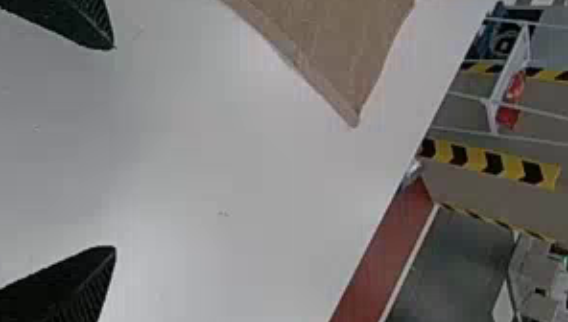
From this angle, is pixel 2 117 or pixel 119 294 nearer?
pixel 2 117

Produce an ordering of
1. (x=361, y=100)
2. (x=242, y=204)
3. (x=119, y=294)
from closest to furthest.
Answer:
1. (x=119, y=294)
2. (x=242, y=204)
3. (x=361, y=100)

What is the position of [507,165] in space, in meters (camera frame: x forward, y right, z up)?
(2.257, 1.204, -0.025)

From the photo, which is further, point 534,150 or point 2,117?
point 534,150

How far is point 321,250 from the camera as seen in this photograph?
1.896 ft

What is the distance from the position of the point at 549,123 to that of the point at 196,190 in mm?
2429

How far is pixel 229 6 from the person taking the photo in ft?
1.198

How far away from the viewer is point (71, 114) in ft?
0.952

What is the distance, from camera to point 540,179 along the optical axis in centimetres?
215.0

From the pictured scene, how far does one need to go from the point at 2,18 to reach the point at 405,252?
3.090 m

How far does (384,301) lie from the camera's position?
117.12 inches

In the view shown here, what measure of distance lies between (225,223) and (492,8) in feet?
9.674

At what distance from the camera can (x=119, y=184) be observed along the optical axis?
331mm

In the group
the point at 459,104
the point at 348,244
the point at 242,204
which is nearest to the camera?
the point at 242,204

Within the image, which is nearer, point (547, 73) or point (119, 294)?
point (119, 294)

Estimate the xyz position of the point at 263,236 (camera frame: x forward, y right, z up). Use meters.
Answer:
(0.480, -0.023, -0.086)

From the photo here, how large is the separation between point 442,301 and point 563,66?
2.539 meters

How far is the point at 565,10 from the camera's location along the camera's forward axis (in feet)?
8.284

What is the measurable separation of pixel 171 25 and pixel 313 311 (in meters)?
0.441

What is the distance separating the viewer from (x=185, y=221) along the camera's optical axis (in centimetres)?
39.0

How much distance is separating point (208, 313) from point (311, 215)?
176 millimetres

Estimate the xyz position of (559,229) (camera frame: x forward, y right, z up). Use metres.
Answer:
(2.470, 1.616, -0.399)

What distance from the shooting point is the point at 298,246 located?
0.534 m
